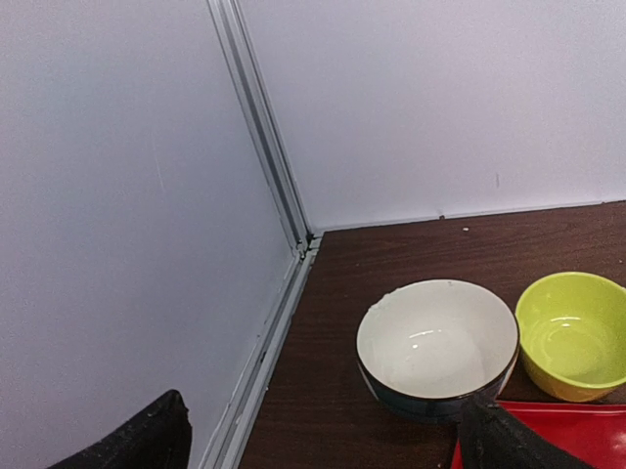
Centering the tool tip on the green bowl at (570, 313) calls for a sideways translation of 21.5 centimetres to the right.
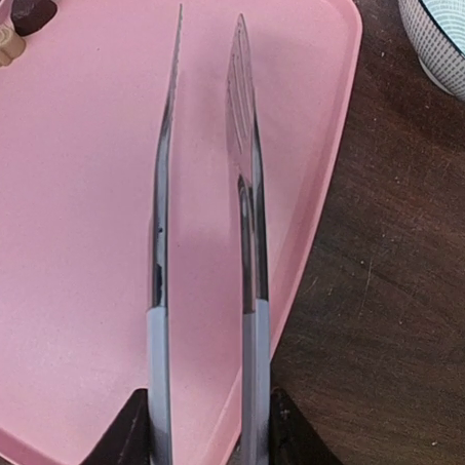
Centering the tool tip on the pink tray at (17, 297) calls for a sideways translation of 9.6 centimetres to the left.
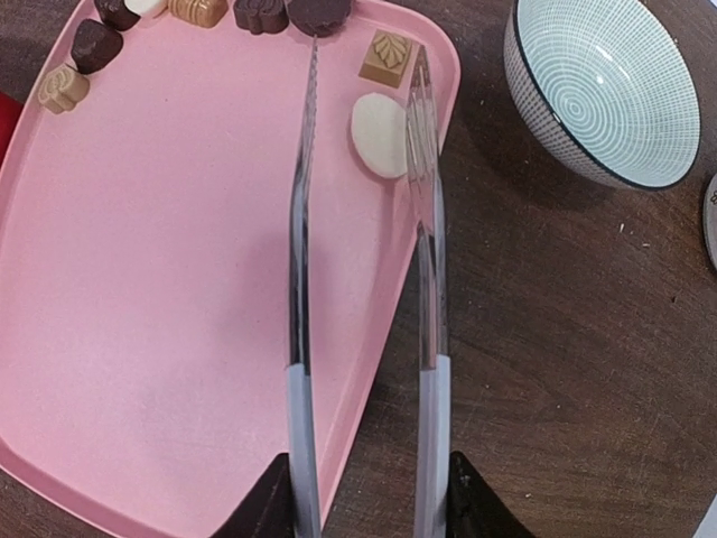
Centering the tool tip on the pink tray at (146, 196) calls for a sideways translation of 10.4 centimetres to the left.
